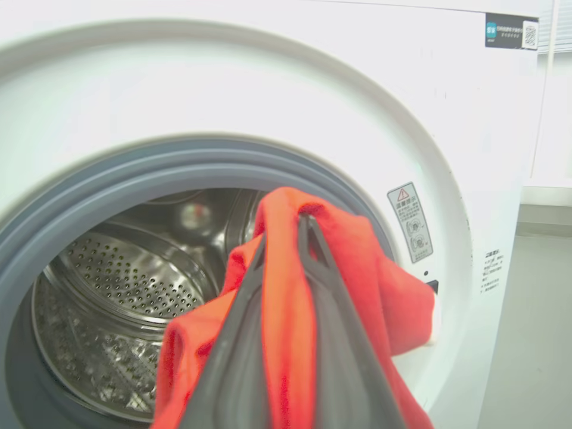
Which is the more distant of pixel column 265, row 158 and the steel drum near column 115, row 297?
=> The steel drum near column 115, row 297.
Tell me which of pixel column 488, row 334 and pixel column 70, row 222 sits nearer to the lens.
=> Pixel column 70, row 222.
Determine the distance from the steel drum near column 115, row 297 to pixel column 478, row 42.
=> 68.9 centimetres.
